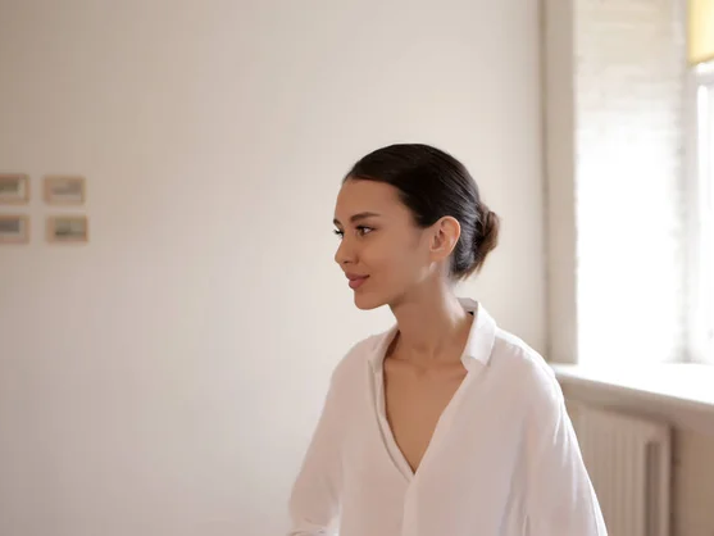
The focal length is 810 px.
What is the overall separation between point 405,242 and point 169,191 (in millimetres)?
1635

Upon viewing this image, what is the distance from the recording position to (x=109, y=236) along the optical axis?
269 centimetres

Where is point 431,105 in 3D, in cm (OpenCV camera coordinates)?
(28, -61, 306)

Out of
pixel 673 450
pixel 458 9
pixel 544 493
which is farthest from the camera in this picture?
pixel 458 9

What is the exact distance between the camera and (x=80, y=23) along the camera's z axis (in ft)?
8.75

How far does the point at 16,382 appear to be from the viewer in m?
2.60

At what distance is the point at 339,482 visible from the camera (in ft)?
4.50

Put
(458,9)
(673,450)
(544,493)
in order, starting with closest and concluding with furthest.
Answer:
(544,493), (673,450), (458,9)

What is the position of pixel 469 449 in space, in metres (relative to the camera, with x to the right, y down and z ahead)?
(0.17, 0.27, 1.20)

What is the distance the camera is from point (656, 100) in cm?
308

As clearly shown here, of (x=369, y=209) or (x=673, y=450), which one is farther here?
(x=673, y=450)

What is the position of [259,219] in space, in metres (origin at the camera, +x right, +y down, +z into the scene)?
(-0.34, -0.17, 2.84)

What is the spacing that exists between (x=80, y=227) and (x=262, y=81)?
31.6 inches

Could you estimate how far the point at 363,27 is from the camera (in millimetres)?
2971

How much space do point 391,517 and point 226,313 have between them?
5.42ft

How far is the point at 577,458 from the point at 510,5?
7.81 ft

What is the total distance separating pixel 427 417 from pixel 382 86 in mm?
1916

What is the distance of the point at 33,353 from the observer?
2619 mm

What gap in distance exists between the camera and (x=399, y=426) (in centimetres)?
132

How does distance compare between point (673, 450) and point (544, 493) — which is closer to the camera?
point (544, 493)

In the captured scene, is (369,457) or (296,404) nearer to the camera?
(369,457)

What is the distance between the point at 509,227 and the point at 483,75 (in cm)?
60

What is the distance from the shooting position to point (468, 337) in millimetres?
1308
